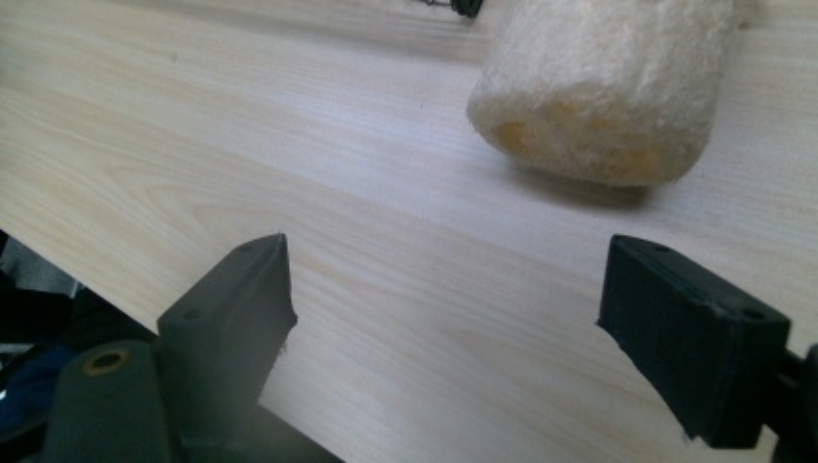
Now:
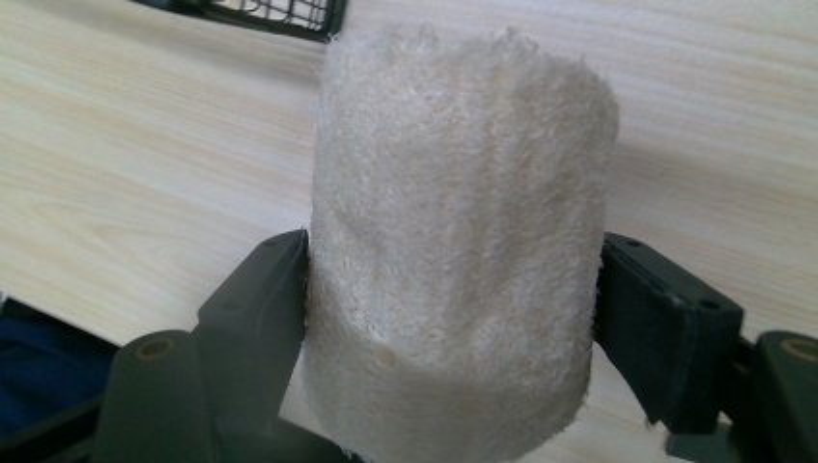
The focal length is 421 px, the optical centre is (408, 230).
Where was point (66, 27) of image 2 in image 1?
[238, 35]
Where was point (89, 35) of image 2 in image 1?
[254, 38]
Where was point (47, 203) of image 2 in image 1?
[160, 185]
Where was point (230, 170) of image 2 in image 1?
[346, 142]
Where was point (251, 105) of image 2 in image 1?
[382, 80]
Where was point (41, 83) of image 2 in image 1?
[199, 80]
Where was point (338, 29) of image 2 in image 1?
[477, 10]
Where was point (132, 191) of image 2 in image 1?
[243, 169]
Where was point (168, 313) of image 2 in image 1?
hidden
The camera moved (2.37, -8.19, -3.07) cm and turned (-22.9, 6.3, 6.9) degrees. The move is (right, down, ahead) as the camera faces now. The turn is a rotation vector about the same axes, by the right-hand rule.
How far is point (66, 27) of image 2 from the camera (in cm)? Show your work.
Same point in image 1: (238, 35)
Lens distortion: small
With the camera's turn undone = (238, 35) rotated by (22.9, -6.3, -6.9) degrees = (63, -220)
Shift in y = -220 - 27 = -247 px
Pixels from centre = -220 - 230 = -450 px
Depth = (focal length × move down - pixels from centre × move ahead) / shift = (421 × (-8.19) - (-450) × (-3.07)) / (-247) = (-3447.99 - 1381.5) / (-247) = -4829.49 / (-247) = 19.6 cm
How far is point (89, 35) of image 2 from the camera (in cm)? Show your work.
Same point in image 1: (254, 38)
Lens distortion: small
With the camera's turn undone = (254, 38) rotated by (22.9, -6.3, -6.9) degrees = (89, -216)
Shift in y = -216 - 35 = -251 px
Pixels from centre = -216 - 230 = -446 px
Depth = (focal length × move down - pixels from centre × move ahead) / shift = (421 × (-8.19) - (-446) × (-3.07)) / (-251) = (-3447.99 - 1369.22) / (-251) = -4817.21 / (-251) = 19.2 cm
